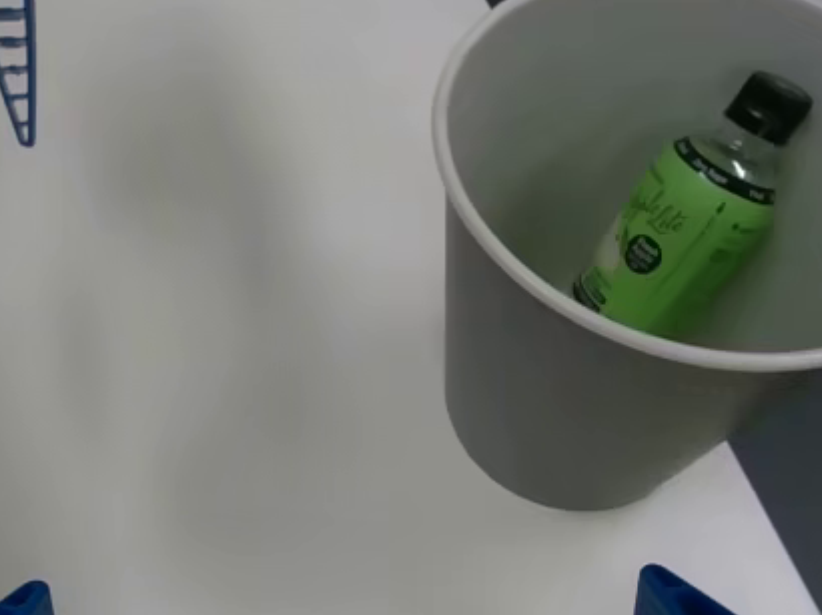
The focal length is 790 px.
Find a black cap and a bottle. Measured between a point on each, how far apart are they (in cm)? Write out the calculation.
Black cap: pixel (768, 107), depth ~ 36.2 cm
Bottle: pixel (686, 227), depth ~ 38.3 cm
Gap in the image plane ~ 6.0 cm
Depth gap = 38.3 - 36.2 = 2.1 cm
Distance = sqrt(gap in the image plane**2 + depth gap**2) = sqrt(6.0**2 + 2.1**2) = 6.4 cm
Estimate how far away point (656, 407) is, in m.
0.301
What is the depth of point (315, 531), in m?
0.469
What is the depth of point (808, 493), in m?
1.206
